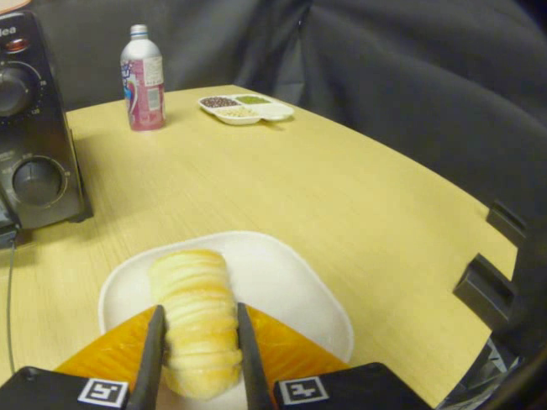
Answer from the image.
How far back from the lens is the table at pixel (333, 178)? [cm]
The camera is separated from the table at pixel (333, 178) by 32.1 centimetres.
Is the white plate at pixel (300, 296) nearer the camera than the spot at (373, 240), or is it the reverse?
Comparing the white plate at pixel (300, 296) and the spot at (373, 240), the smaller distance from the camera belongs to the white plate at pixel (300, 296).
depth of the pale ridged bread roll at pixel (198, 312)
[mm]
The pale ridged bread roll at pixel (198, 312) appears at a camera distance of 123 millimetres.
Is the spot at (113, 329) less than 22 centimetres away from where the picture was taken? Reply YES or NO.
YES
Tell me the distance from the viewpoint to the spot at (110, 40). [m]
Measured from the camera, the spot at (110, 40) is 0.449 metres away.
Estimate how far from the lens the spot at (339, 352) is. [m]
In camera coordinates, the spot at (339, 352) has a depth of 0.135 metres.
